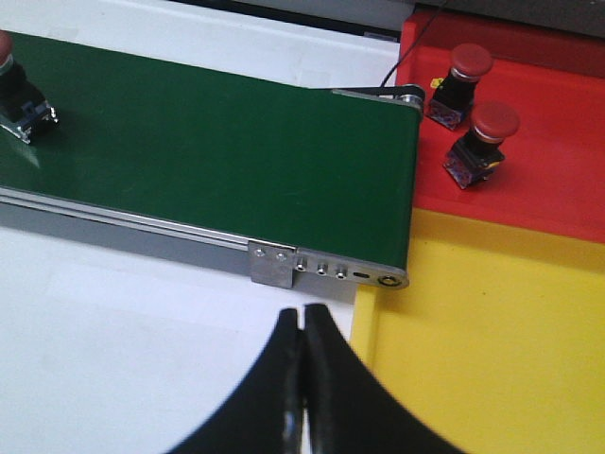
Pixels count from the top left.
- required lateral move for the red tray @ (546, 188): right
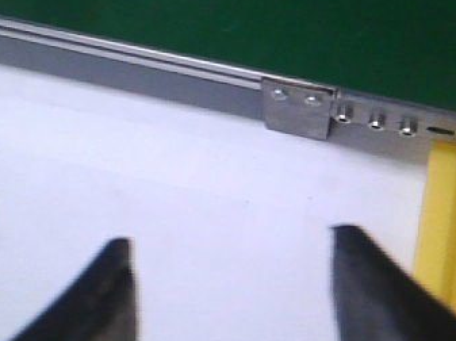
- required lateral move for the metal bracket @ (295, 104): right
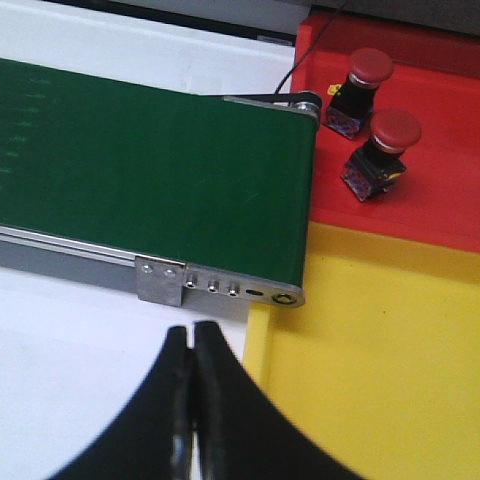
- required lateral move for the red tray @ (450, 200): right
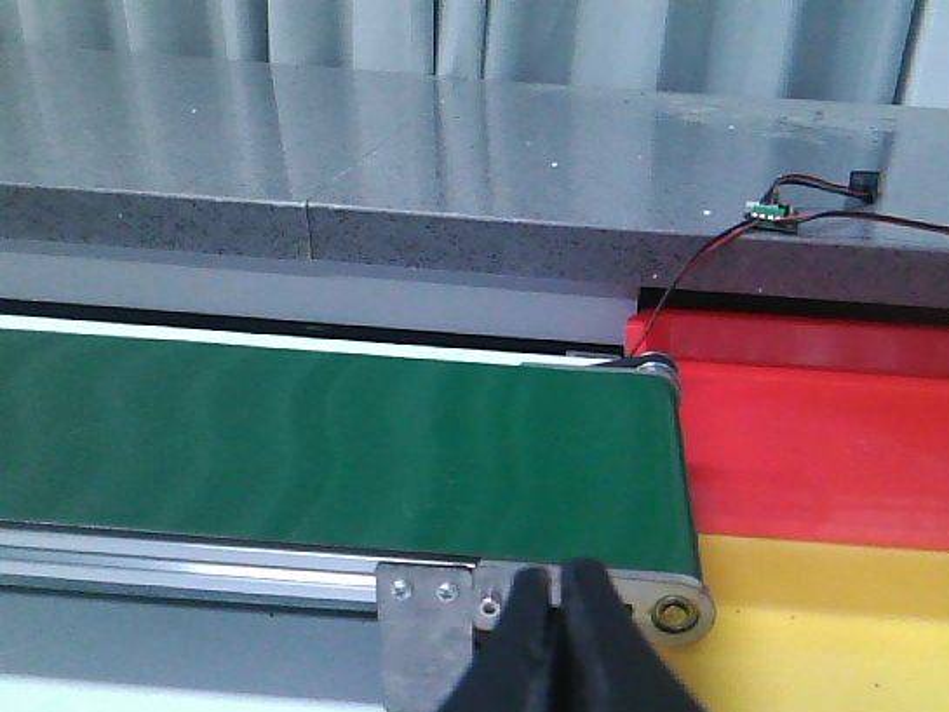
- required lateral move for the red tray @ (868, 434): right
